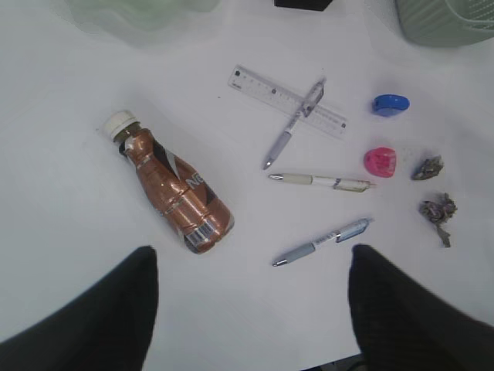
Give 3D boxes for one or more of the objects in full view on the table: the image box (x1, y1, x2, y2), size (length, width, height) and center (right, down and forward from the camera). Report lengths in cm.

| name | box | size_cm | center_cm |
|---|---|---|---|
| blue pencil sharpener | [372, 94, 410, 117] | [3.5, 1.9, 3.6] | [18.5, -10.4, 49.9] |
| pink plastic object | [364, 148, 397, 178] | [3.8, 3.7, 1.8] | [17.4, -3.0, 49.9] |

